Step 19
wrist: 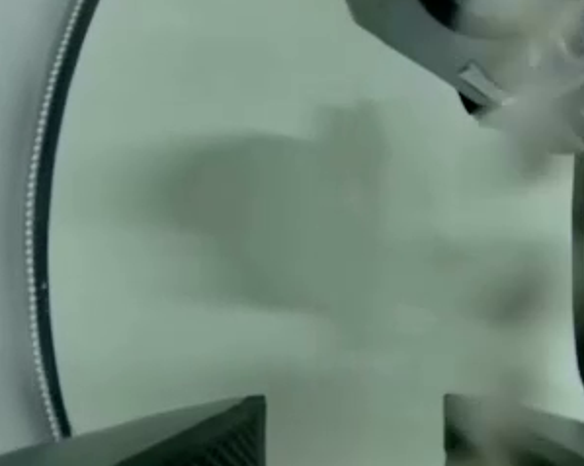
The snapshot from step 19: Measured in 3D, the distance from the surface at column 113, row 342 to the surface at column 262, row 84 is 17 centimeters.
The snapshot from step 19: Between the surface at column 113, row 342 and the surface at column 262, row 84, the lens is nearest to the surface at column 113, row 342.
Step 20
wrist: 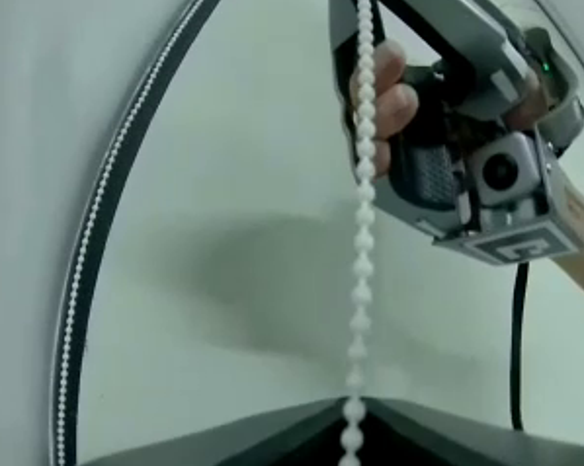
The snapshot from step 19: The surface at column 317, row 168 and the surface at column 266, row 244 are 6 centimeters apart.
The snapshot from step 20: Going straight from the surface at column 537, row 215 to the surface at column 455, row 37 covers 9 centimeters.
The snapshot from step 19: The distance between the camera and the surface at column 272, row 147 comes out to 17 centimeters.
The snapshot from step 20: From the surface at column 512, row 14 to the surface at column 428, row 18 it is 87 centimeters.
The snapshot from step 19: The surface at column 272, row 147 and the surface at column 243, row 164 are 2 centimeters apart.
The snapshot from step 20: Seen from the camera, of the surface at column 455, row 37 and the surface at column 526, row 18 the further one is the surface at column 526, row 18.
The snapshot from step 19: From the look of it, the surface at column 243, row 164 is 17 centimeters from the camera.
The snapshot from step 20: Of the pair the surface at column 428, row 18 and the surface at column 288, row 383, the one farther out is the surface at column 288, row 383.
